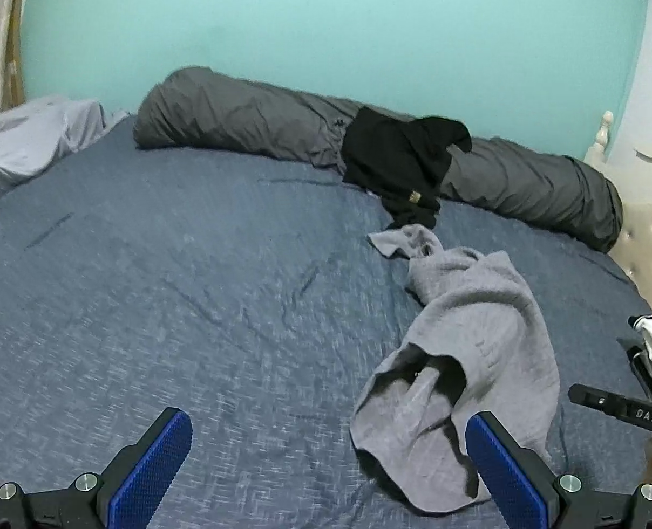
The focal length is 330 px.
Input: Where along the depth axis is the grey sweater at (479, 333), counting from the camera?
Output: around 375 millimetres
Input: Quick one: how much further out is the surface at (423, 283) than the surface at (518, 364)?
Output: around 132 millimetres
Input: From the camera, how far is the surface at (93, 139)?
Output: around 917 millimetres
Input: What depth does the camera see the surface at (374, 365) at?
Output: around 407 millimetres
Input: Please report the distance between the lens and the surface at (198, 461).
Output: around 262 millimetres
Input: Q: distance between the surface at (346, 330) and the surface at (198, 461)?
Output: around 261 millimetres
